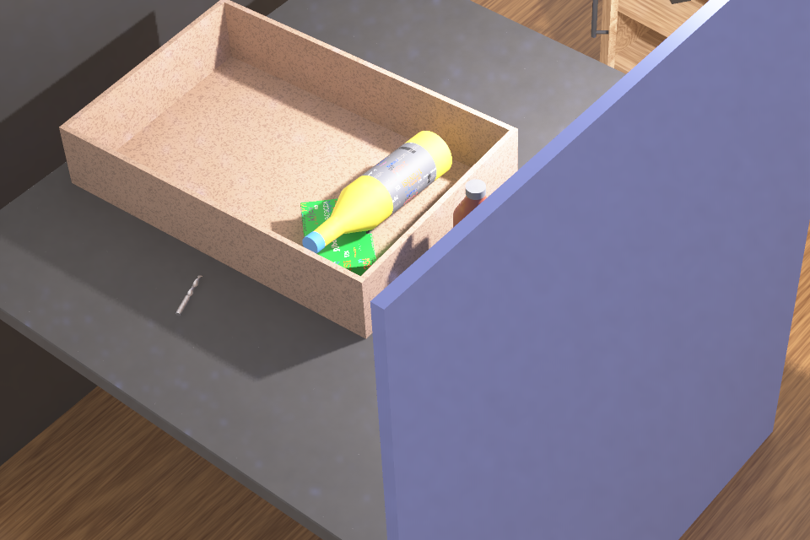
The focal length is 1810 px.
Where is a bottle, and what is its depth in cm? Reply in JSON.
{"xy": [384, 189], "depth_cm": 273.3}
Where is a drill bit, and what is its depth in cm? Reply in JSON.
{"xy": [187, 296], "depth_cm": 272.9}
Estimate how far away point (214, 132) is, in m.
2.996
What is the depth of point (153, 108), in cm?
301.1
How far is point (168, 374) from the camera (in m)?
2.633
